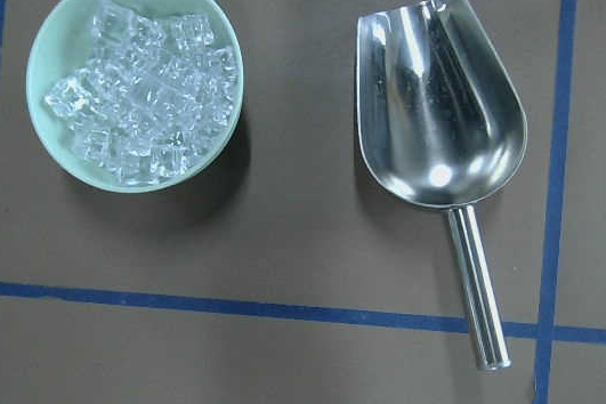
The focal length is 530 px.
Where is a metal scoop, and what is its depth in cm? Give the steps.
Location: (442, 120)
Edge pixels: (413, 6), (499, 368)
Size in the image = sqrt((499 - 413)^2 + (368 - 6)^2) = 372 px
Actual size: about 23.2 cm
Depth = focal length * actual size / size in the image = 530 * 23.2 / 372 = 33.1 cm
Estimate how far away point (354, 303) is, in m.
0.36
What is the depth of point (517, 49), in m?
0.35
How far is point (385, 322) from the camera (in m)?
0.36
